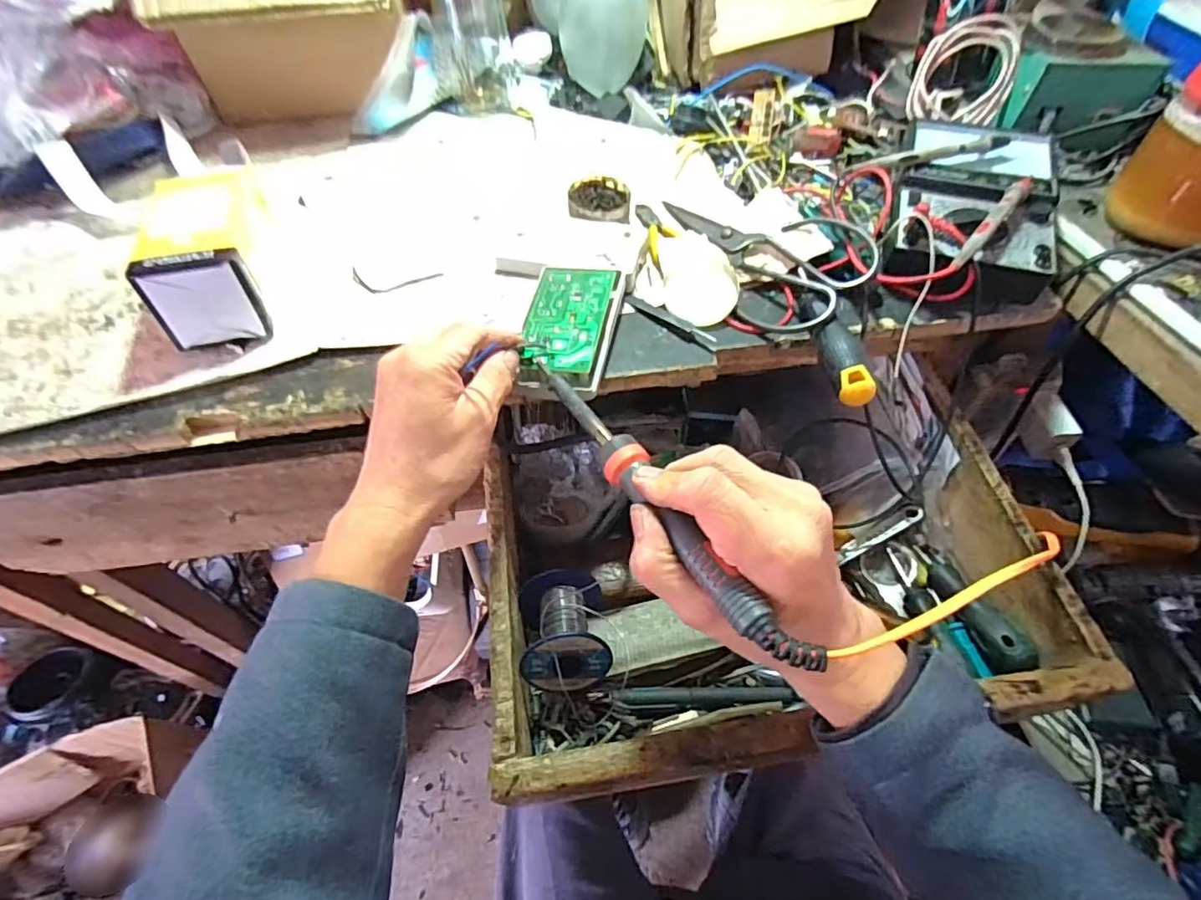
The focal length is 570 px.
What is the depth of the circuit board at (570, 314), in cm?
39.7
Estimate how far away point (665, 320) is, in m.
0.416
